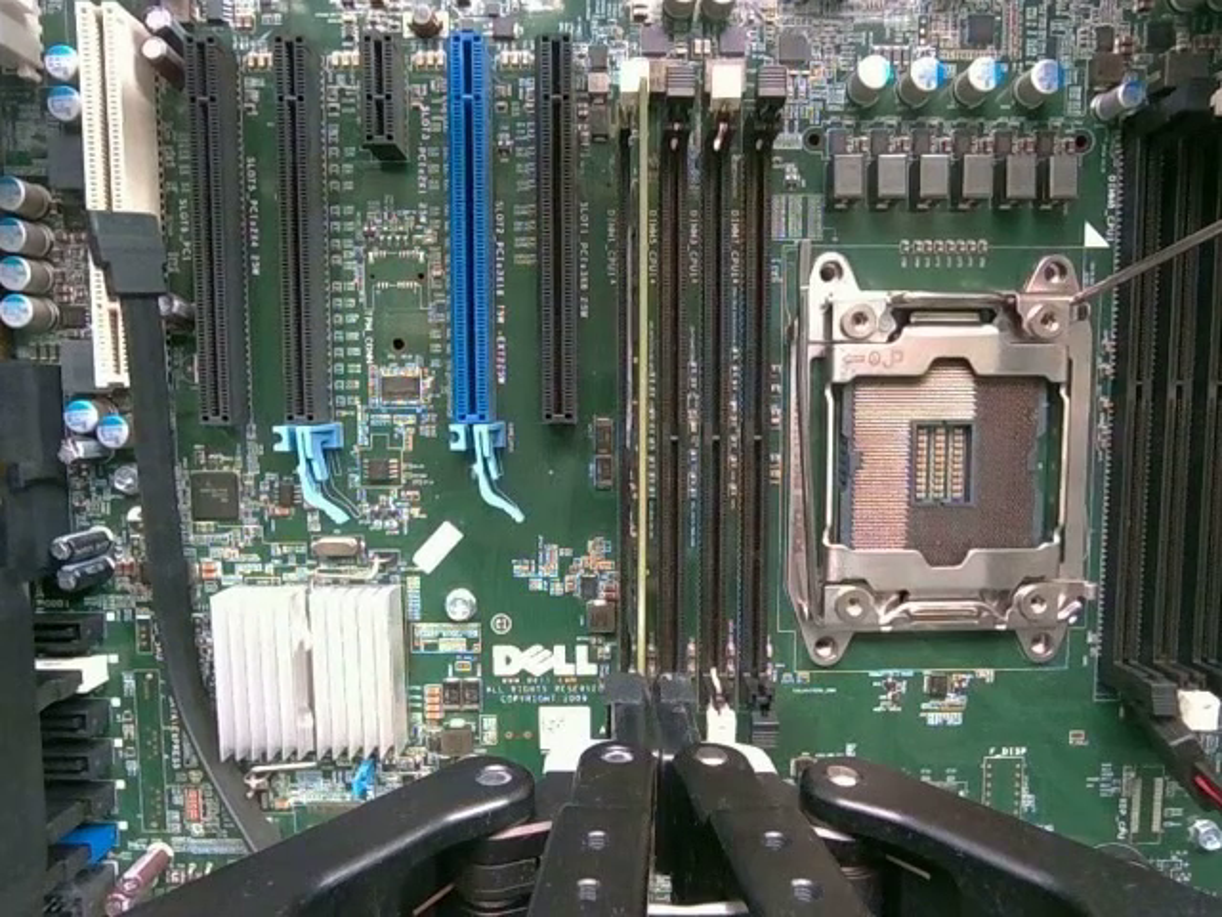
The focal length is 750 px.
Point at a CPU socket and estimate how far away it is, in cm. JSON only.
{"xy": [940, 411], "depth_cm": 18.7}
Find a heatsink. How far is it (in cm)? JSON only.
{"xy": [312, 660], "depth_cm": 18.5}
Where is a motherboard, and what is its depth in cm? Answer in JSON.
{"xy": [613, 335], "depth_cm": 18.7}
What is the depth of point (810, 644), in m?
0.19
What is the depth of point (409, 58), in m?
0.18
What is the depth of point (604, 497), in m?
0.19
